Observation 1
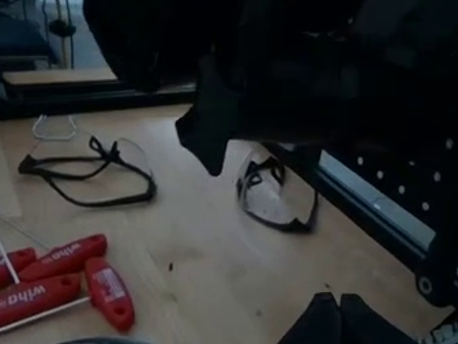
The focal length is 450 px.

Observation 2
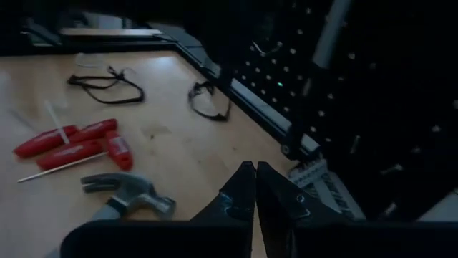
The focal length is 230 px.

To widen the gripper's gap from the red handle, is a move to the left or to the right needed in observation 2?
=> right
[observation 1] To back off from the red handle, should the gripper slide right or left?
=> right
